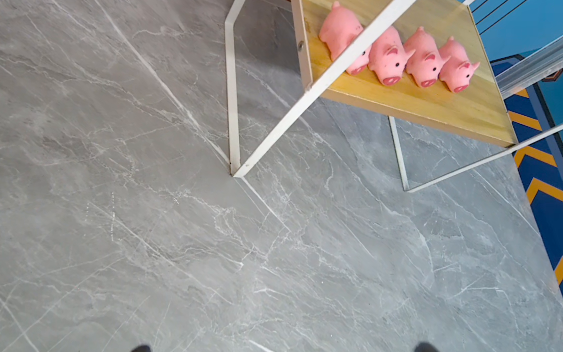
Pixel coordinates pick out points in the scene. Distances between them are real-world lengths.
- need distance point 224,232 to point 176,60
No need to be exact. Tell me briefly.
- Somewhere around 0.19 m.
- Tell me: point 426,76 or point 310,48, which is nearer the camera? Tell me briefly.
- point 310,48
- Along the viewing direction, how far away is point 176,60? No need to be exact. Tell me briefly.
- Approximately 0.38 m.
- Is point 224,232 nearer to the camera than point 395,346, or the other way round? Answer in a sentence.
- The nearer one is point 224,232.
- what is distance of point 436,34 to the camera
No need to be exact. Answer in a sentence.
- Its depth is about 0.38 m.
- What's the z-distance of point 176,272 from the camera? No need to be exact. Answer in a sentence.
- That's 0.31 m.
